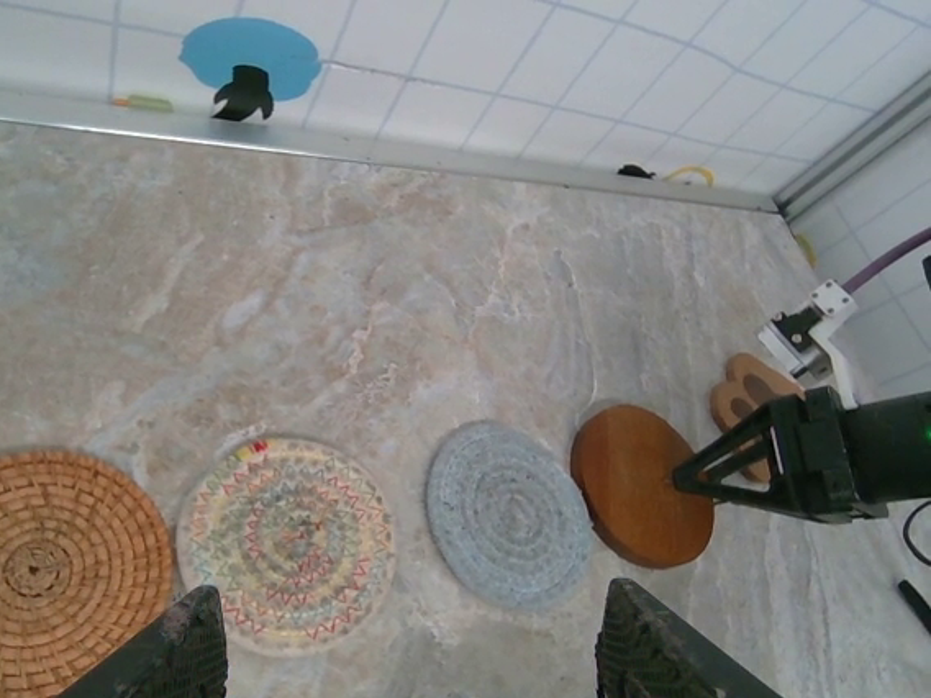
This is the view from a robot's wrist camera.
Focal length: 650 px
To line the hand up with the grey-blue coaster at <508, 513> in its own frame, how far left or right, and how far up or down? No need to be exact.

right 6 cm and down 15 cm

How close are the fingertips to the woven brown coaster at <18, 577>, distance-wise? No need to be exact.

23 cm

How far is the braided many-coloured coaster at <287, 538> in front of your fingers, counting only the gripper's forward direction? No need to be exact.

17 cm

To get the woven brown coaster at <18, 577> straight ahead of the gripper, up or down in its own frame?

down

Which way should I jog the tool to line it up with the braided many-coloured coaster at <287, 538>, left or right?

left

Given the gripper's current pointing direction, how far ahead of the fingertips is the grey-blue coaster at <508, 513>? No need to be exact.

22 cm

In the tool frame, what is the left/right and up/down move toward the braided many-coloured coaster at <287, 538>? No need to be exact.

left 6 cm and down 13 cm

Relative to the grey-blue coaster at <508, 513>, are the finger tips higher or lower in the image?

lower

